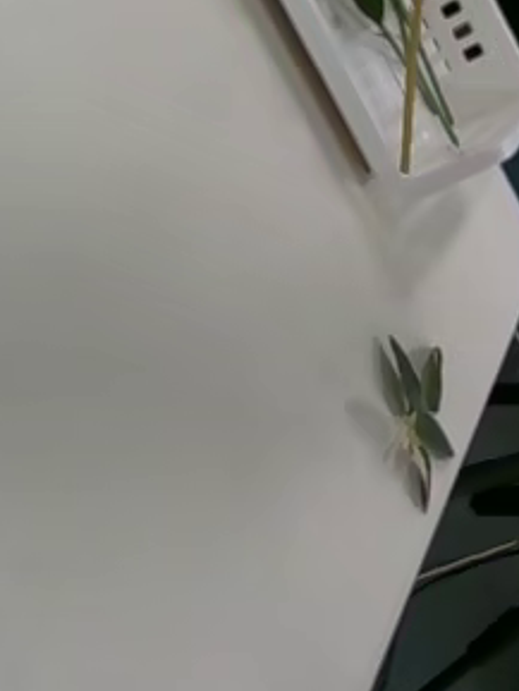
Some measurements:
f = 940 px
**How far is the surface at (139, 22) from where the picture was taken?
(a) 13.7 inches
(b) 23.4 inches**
(b) 23.4 inches

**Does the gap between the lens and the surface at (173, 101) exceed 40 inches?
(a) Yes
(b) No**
(b) No

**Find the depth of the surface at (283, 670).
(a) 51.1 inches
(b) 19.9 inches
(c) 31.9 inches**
(b) 19.9 inches

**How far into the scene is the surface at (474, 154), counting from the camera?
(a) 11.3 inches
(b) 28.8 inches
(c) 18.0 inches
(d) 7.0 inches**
(b) 28.8 inches

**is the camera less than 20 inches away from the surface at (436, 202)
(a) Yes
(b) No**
(b) No

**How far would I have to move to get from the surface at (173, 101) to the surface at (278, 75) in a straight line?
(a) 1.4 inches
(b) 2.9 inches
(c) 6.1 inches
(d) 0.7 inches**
(c) 6.1 inches

